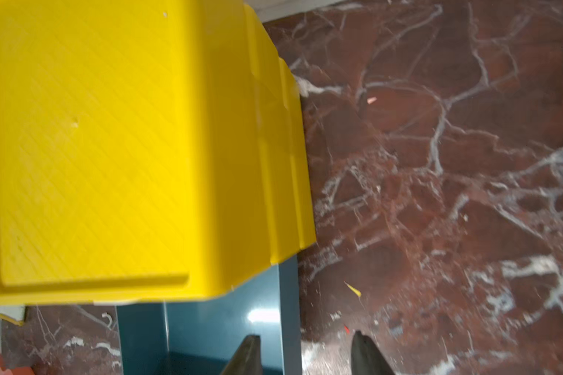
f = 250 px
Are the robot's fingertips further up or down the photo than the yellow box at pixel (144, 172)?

down

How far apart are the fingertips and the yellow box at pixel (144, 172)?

5 in

